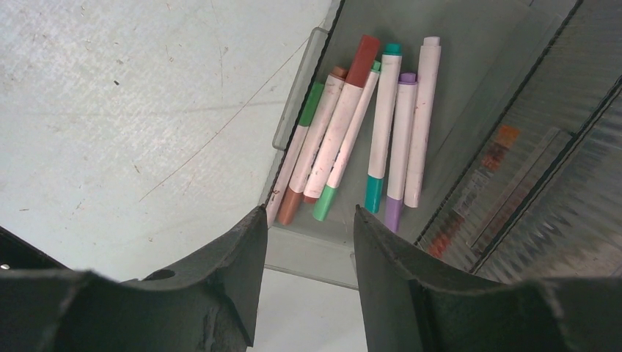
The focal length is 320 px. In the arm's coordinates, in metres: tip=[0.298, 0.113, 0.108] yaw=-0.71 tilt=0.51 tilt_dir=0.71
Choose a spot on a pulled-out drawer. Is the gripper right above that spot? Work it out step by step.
Pulled-out drawer: pixel (469, 88)
Where the gripper would land: (301, 155)
Gap right in the picture ≈ 0.125 m
Gap up in the picture ≈ 0.044 m
Picture right, in the arm's axes = (cos(yaw), sin(yaw)) = (cos(-0.71), sin(-0.71)) = (0.758, -0.652)
Picture up, in the arm's axes = (-sin(yaw), cos(yaw)) = (0.652, 0.758)
Move = gap right × picture right + gap up × picture up = 0.125 × (0.758, -0.652) + 0.044 × (0.652, 0.758) = (0.123, -0.048) m
Target = tip + move = (0.298, 0.113) + (0.123, -0.048) = (0.421, 0.065) m
Length of the move = √(0.123² + (-0.048)²) = 0.132 m
Lined up (within 0.02 m)? 0.132 ≥ 0.02, so no
